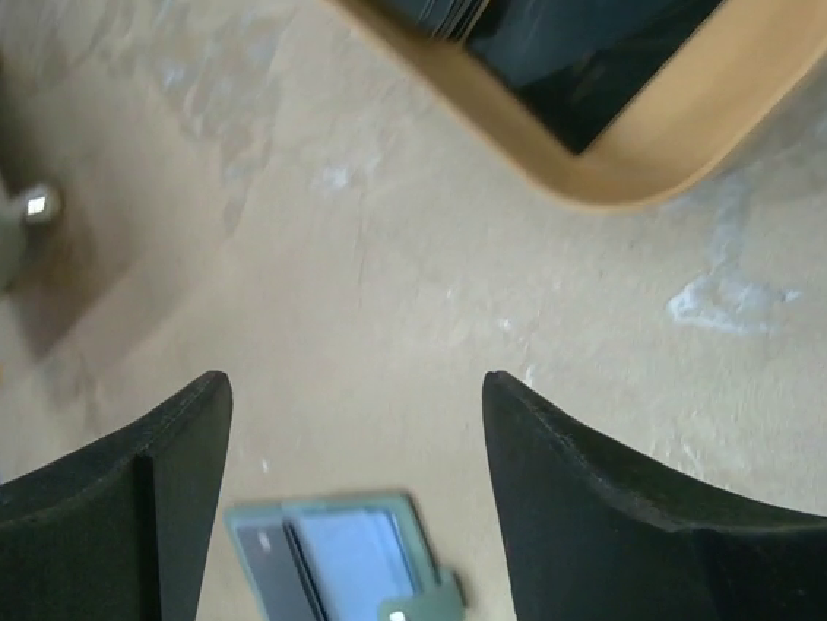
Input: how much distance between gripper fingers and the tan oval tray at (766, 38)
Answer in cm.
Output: 15.4 cm
